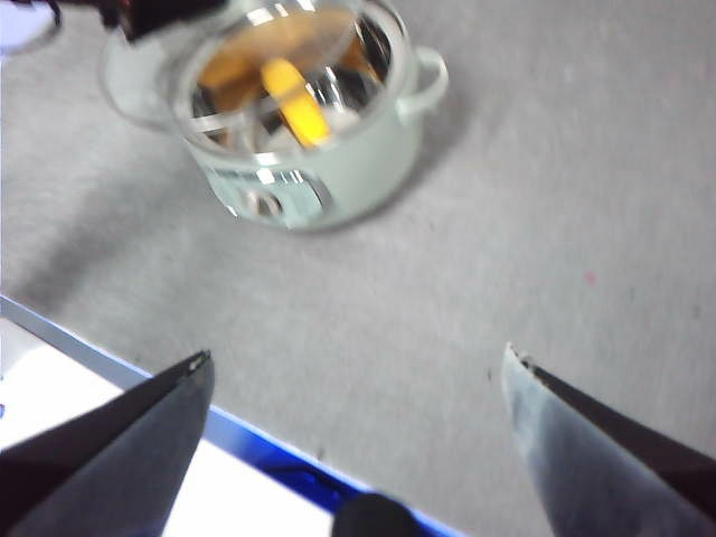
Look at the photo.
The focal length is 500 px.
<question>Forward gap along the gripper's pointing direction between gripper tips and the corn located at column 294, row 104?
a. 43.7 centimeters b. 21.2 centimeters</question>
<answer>a</answer>
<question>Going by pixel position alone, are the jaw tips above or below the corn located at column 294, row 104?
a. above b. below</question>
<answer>b</answer>
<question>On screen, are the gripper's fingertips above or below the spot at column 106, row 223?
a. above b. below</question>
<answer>b</answer>
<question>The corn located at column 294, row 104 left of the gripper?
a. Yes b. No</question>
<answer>a</answer>
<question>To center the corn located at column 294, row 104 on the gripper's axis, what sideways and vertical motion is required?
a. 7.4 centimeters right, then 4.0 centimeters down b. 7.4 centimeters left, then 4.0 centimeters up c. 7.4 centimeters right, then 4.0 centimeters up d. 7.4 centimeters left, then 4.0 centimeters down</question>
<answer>b</answer>
